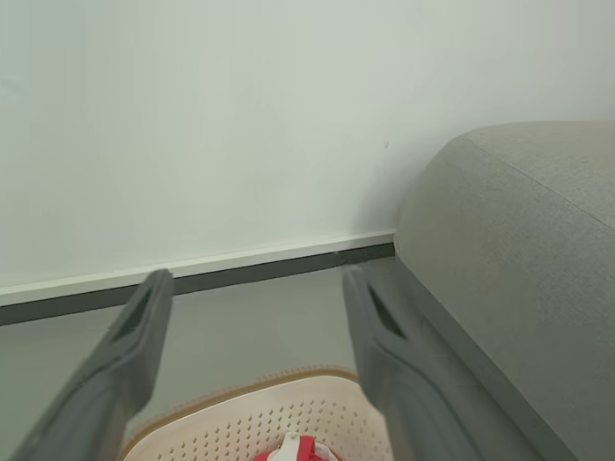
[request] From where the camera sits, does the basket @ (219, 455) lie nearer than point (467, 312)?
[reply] yes
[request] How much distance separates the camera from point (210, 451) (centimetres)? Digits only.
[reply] 42.9
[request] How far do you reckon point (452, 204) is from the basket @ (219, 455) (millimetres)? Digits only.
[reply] 445
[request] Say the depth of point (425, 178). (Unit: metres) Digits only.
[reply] 0.677
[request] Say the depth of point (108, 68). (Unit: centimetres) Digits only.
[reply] 48.0
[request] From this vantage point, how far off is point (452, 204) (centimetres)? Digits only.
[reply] 62.6
